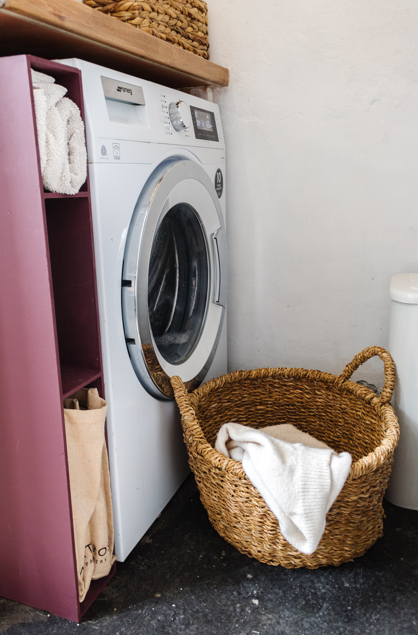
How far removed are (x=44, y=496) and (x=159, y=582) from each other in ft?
1.28

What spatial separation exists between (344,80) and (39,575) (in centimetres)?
159

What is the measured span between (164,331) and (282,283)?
0.52 metres

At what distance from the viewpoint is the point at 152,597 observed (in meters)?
1.17

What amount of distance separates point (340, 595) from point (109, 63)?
1.40 meters

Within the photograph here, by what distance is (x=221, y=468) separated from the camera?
118 centimetres

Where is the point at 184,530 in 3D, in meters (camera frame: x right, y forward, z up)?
(-0.07, 1.40, -0.60)

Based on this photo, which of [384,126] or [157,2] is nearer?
[157,2]

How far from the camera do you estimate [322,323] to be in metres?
1.74

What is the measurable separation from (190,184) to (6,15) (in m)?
0.60

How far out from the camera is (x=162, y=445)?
4.60 ft

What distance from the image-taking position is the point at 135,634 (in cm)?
108

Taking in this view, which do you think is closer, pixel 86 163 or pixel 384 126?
pixel 86 163

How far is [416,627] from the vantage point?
3.57 ft

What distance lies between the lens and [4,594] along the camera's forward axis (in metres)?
1.17

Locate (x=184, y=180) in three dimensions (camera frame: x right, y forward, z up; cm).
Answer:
(-6, 129, 35)

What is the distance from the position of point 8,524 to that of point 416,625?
934 mm

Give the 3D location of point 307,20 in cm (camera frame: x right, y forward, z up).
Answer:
(30, 153, 91)

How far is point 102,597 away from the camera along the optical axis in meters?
1.17

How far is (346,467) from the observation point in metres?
1.10

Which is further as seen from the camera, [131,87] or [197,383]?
[197,383]

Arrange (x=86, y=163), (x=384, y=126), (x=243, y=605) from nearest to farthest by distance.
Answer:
(x=86, y=163)
(x=243, y=605)
(x=384, y=126)

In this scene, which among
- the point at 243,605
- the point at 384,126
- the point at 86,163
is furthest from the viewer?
the point at 384,126
